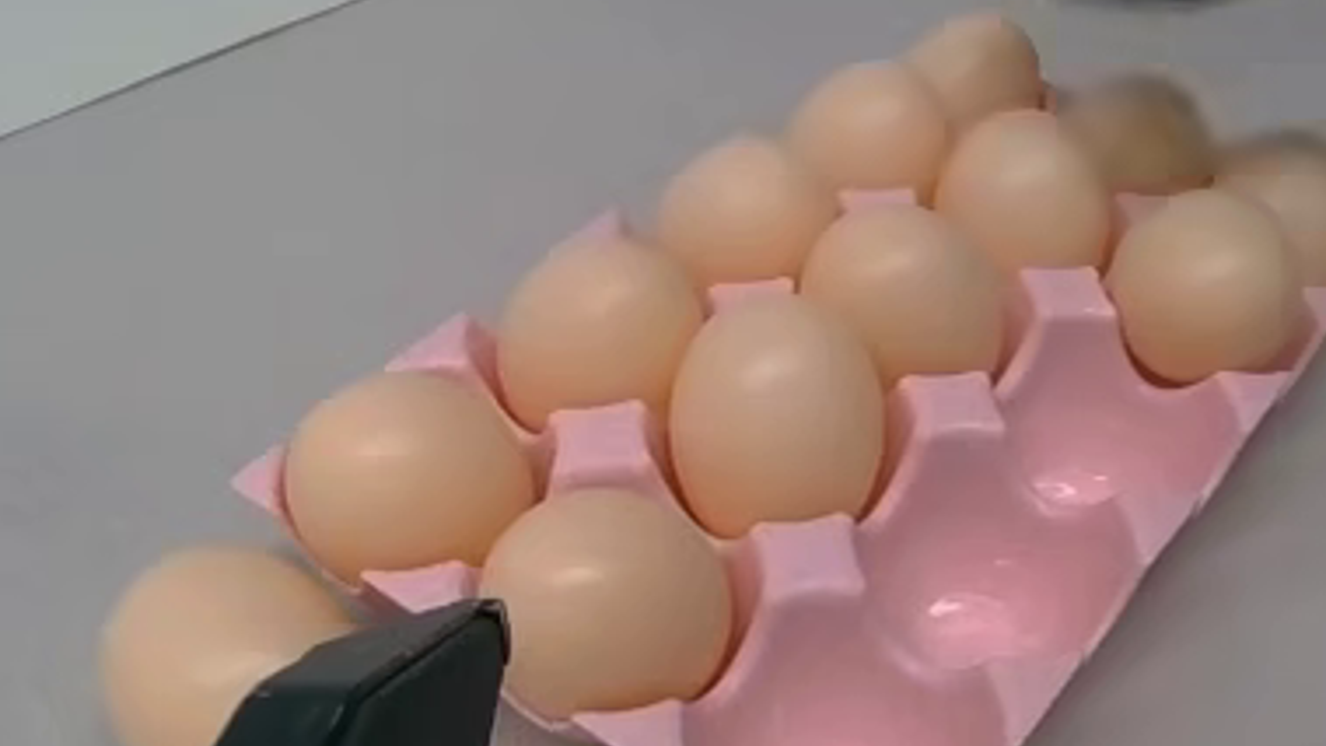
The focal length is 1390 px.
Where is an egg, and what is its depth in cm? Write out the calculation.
Location: (407, 471)
Edges: (286, 488), (521, 455)
Span in the image = √((521 - 286)² + (488 - 455)²) = 237 px
Physical span ≈ 3.8 cm
Depth = focal length · physical span / span in the image = 1390 · 3.8 / 237 = 22.3 cm
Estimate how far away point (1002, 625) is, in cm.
25.1
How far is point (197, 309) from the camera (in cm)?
30.3
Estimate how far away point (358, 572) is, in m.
0.220
